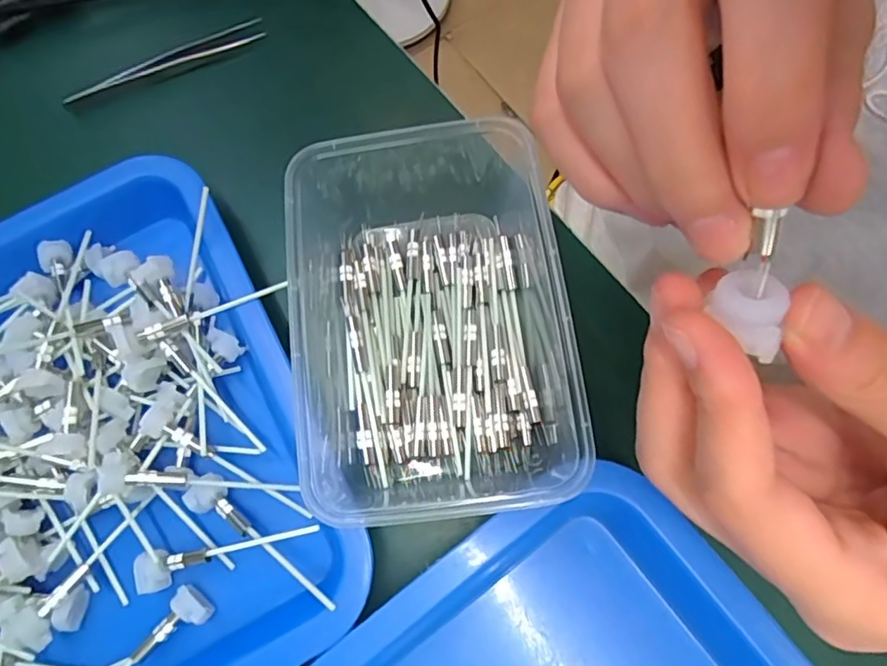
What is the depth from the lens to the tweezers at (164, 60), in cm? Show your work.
Edge pixels: (61, 104), (263, 28)
True span across the view: about 13.3 cm
Span in pixels = sqrt((263 - 61)^2 + (104 - 28)^2) = 216 px
Focal length: about 560 px
Distance from the camera = focal length * true span / span in pixels = 560 * 13.3 / 216 = 34.5 cm
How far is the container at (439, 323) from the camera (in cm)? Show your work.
Edge pixels: (447, 121), (447, 519)
True span across the view: about 18.8 cm
Span in pixels = 519 - 121 = 398 px
Distance from the camera = focal length * true span / span in pixels = 560 * 18.8 / 398 = 26.5 cm
